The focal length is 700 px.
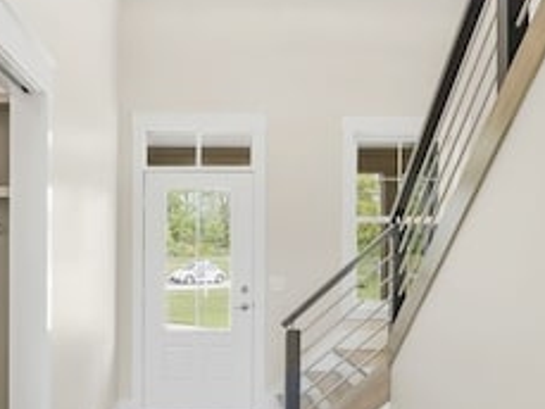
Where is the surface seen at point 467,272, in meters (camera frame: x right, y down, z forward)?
(0.83, 0.30, 3.14)

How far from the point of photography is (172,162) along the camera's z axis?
5803 millimetres

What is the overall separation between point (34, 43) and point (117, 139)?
10.2 ft

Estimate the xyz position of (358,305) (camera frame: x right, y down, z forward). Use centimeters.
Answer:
(64, 81, 556)

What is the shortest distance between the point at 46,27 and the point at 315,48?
3482 mm

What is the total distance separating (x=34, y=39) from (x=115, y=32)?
3112 millimetres

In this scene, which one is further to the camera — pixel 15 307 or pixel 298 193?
pixel 298 193

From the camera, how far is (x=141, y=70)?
5778 mm

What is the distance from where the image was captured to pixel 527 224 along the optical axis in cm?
260

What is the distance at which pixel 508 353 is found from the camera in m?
2.69

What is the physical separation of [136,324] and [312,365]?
146cm

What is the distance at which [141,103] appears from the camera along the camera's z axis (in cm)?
573

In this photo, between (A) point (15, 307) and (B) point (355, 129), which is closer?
(A) point (15, 307)

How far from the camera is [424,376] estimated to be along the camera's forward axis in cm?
364

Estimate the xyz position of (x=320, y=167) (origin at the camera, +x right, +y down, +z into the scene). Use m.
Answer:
(0.36, -0.29, 5.93)

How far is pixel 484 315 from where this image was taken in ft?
9.64

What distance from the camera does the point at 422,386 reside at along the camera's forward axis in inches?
144

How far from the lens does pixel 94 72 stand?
13.8 feet

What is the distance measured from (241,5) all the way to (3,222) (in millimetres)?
3375

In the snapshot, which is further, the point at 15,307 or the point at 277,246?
the point at 277,246

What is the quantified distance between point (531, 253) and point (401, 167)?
3.57 metres
